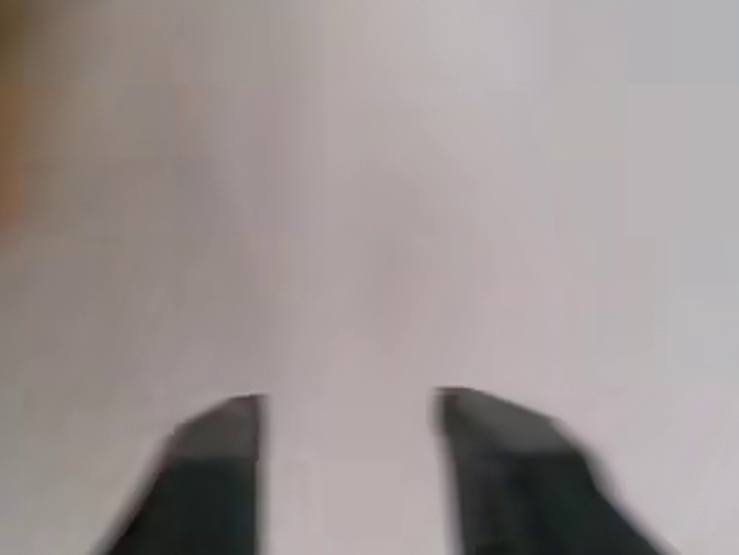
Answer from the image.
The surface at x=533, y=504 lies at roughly 3in from the camera.
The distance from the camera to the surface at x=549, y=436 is 3in.
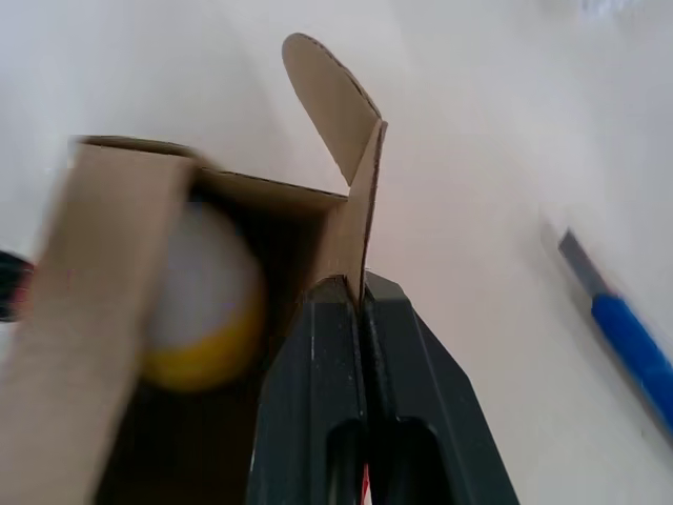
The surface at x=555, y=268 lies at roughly 7in from the camera.
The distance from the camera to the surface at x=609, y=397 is 7in.
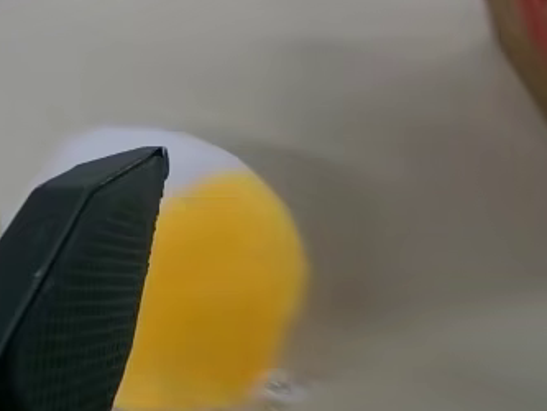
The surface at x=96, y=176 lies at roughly 3in from the camera.
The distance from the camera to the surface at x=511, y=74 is 11in.
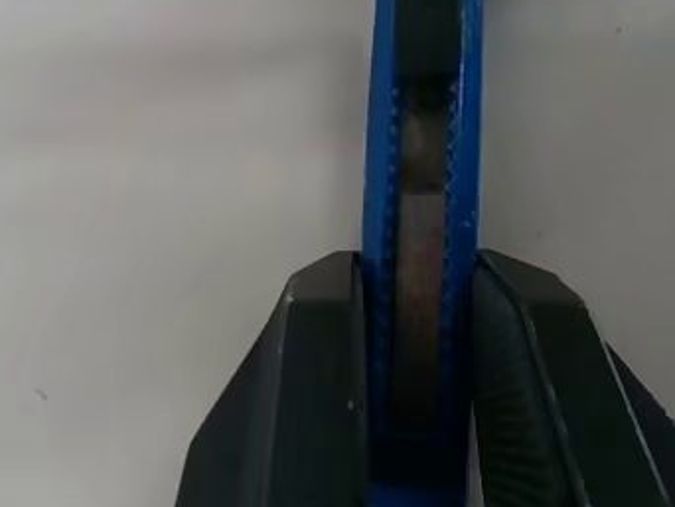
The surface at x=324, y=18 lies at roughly 4in from the camera.
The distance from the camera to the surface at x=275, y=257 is 4in.
